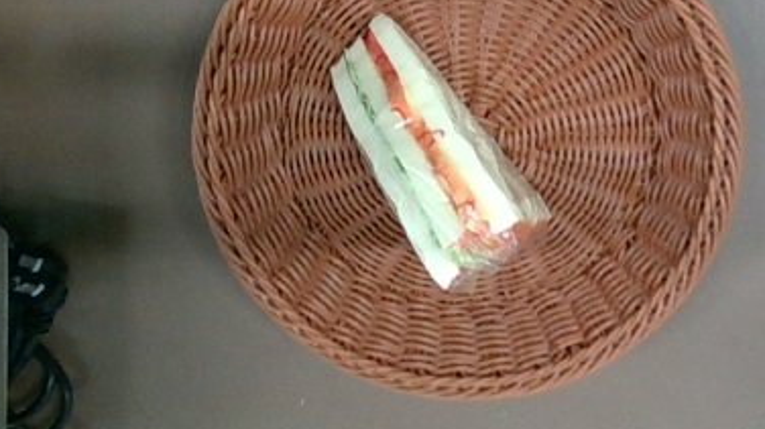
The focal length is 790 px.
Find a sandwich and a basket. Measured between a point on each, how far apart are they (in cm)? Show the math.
Sandwich: at (438, 157), depth ≈ 37.6 cm
Basket: at (643, 190), depth ≈ 47.1 cm
Offset across the image ≈ 11.7 cm
Depth offset = 47.1 − 37.6 = 9.5 cm
Total distance = √(offset across the image² + depth offset²) = √(11.7² + 9.5²) = 15.1 cm
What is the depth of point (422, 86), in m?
0.394
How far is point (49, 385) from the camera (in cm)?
50.7
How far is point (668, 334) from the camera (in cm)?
51.1
